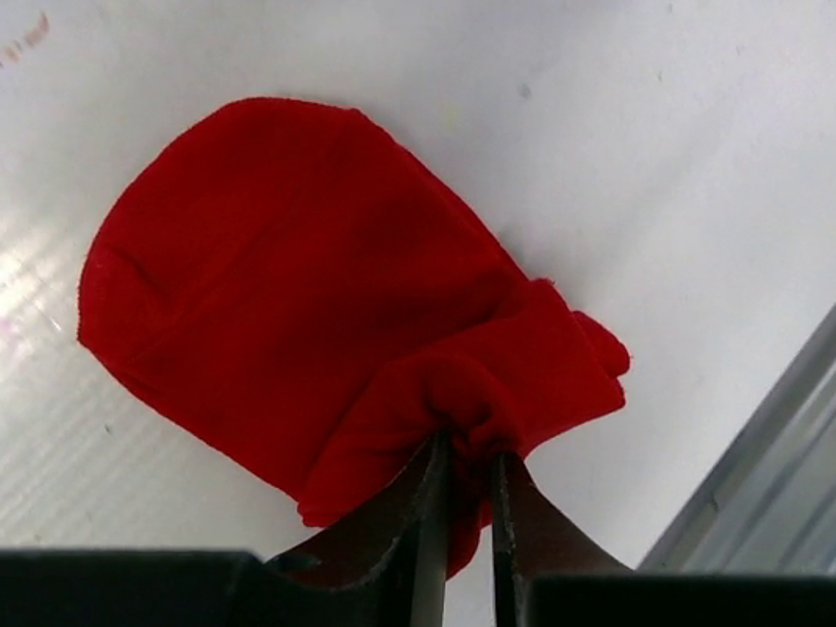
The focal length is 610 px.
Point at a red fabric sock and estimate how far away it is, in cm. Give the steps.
Location: (292, 293)
Edge pixels: (231, 456), (460, 201)
Size in the image = √((460 - 231)² + (456 - 201)²) = 343 px
Physical size ≈ 8.1 cm
Distance = focal length × physical size / size in the image = 610 × 8.1 / 343 = 14.4 cm
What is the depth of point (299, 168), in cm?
13.4
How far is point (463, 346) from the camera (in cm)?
13.8
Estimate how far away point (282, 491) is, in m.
0.156
